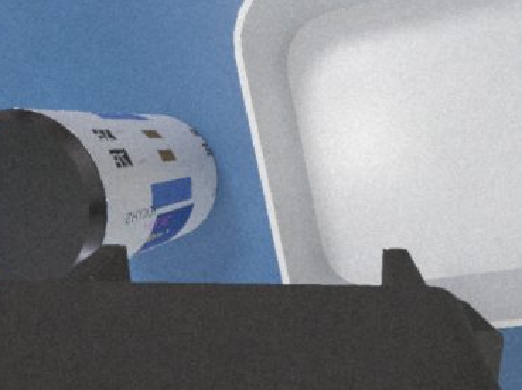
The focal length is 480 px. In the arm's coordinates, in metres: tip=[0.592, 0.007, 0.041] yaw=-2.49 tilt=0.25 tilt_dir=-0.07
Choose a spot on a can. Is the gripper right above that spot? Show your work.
Can: pixel (74, 187)
Going straight down, the gripper lands at: (331, 207)
Gap right in the picture ≈ -0.077 m
Gap up in the picture ≈ 0.022 m
Picture right, in the arm's axes = (cos(yaw), sin(yaw)) = (cos(-2.49), sin(-2.49)) = (-0.795, -0.606)
Picture up, in the arm's axes = (-sin(yaw), cos(yaw)) = (0.606, -0.795)
Move = gap right × picture right + gap up × picture up = -0.077 × (-0.795, -0.606) + 0.022 × (0.606, -0.795) = (0.075, 0.029) m
Goal = tip + move = (0.592, 0.007) + (0.075, 0.029) = (0.667, 0.036) m
Length of the move = √(0.075² + 0.029²) = 0.080 m
Lined up (within 0.02 m)? 0.080 ≥ 0.02, so no
